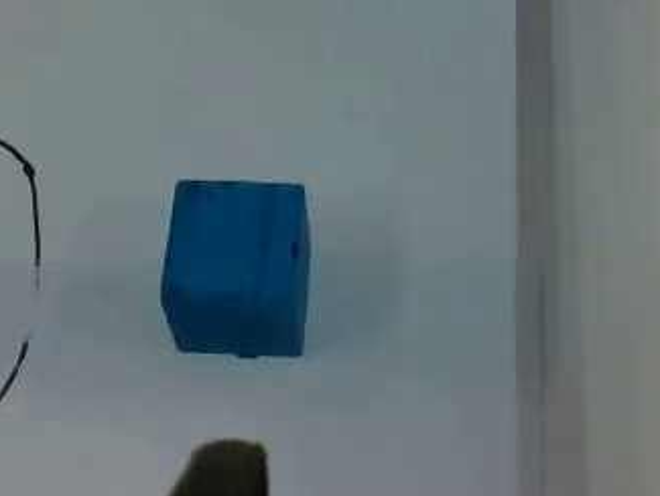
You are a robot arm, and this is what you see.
<question>Roughly how far is the spot at pixel <390, 139> from the blue cube located at <236, 265> in the actual scene? Answer in a sentence.</question>
<answer>Taking depth into account, the spot at pixel <390, 139> and the blue cube located at <236, 265> are 118 mm apart.</answer>
<question>I want to know how far the blue cube located at <236, 265> is from the camera. Answer in a sentence.</question>
<answer>The z-distance from the camera to the blue cube located at <236, 265> is 441 mm.</answer>
<question>Let me check the distance from the spot at pixel <157, 318> to the spot at pixel <195, 19>. Answer in a sentence.</question>
<answer>The actual distance between the spot at pixel <157, 318> and the spot at pixel <195, 19> is close to 155 mm.</answer>
<question>Can you tell if the spot at pixel <157, 318> is closer to the camera than the spot at pixel <195, 19>? Reply YES or NO.</question>
<answer>YES</answer>
<question>For this image, is the spot at pixel <224, 255> less than 200 mm away from the camera? Reply YES or NO.</question>
<answer>NO</answer>
